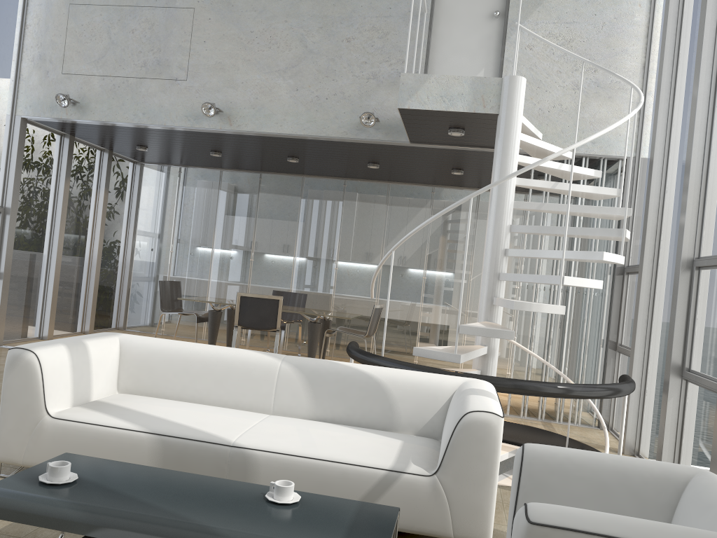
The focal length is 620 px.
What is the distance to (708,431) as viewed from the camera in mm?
3856

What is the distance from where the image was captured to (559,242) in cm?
626

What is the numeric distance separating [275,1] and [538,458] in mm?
5975

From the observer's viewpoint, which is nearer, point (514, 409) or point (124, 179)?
point (514, 409)

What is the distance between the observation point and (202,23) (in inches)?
271

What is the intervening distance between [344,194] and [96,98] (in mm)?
3684

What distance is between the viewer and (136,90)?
7.00 meters

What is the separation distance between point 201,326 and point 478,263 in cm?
438

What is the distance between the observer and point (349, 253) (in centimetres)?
934

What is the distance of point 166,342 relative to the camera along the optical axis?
398 cm

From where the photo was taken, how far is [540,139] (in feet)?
19.5

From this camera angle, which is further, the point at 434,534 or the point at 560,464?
the point at 434,534

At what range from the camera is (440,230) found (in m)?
9.13

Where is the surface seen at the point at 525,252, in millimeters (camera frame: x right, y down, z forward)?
(1307, -129, 4861)

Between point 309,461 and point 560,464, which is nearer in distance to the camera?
point 560,464

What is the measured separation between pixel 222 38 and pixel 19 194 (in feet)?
9.96

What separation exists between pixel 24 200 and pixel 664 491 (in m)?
7.66

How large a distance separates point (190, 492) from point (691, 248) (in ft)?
12.1

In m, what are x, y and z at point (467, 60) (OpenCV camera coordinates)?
(1.13, -2.17, 6.47)

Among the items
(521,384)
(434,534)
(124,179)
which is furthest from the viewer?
(124,179)

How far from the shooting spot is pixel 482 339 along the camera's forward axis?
5029mm

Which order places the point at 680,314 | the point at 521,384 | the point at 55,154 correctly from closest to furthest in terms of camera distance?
the point at 521,384, the point at 680,314, the point at 55,154

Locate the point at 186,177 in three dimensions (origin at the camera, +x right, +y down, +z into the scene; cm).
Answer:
(-271, -144, 979)
